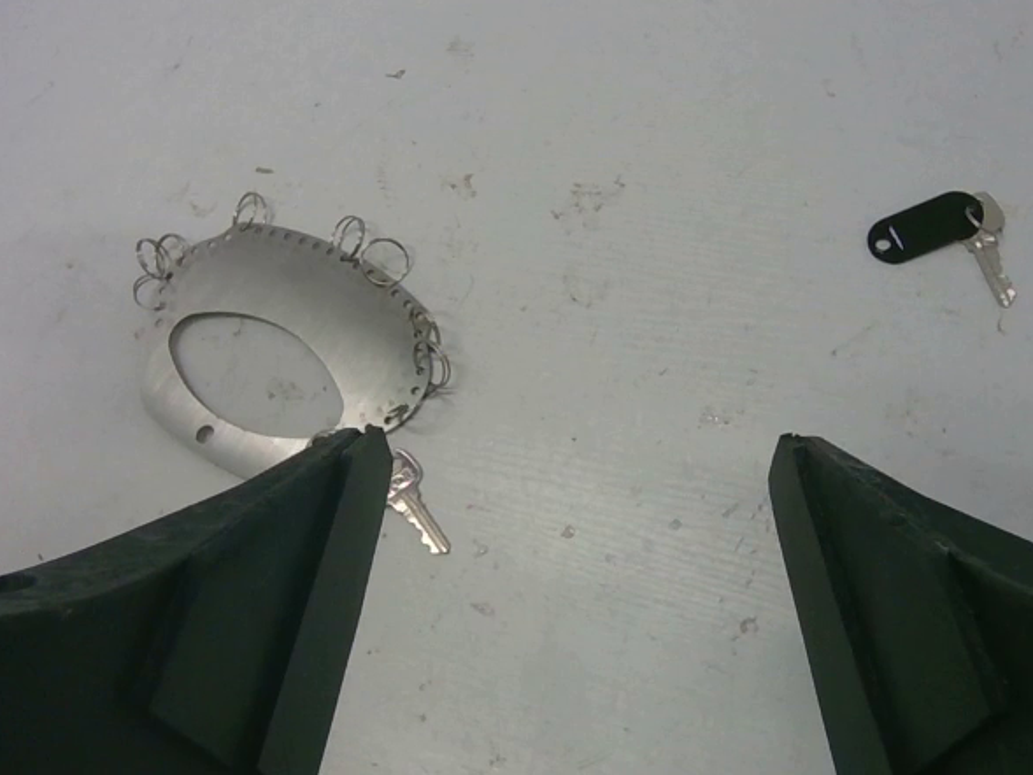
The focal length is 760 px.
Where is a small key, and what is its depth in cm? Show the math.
Location: (414, 512)
Edges: (393, 453), (426, 545)
Size in the image = √((426 - 393)² + (545 - 453)²) = 98 px
True size ≈ 4.4 cm
Distance from the camera = focal length · true size / size in the image = 760 · 4.4 / 98 = 34.1 cm
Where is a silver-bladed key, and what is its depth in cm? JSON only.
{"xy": [983, 244], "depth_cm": 31.7}
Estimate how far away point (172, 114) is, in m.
0.462
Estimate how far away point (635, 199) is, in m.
0.365
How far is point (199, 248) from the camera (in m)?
0.407
